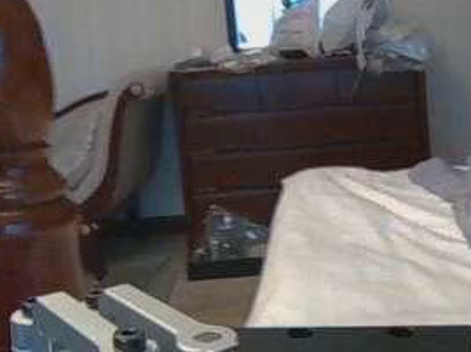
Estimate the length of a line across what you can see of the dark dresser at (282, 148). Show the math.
True span ≈ 112.7 cm
Endpoints: (182, 161), (426, 130)
Span in the image = sqrt((426 - 182)^2 + (161 - 130)^2) = 246 px
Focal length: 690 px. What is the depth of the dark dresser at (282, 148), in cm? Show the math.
Depth = focal length * true span / span in the image = 690 * 112.7 / 246 = 316.1 cm
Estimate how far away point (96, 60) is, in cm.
364.7
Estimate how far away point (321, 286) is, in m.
0.944
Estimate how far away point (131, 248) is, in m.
3.392
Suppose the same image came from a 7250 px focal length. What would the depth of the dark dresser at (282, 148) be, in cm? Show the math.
Depth = focal length * true span / span in the image = 7250 * 112.7 / 246 = 3321.4 cm
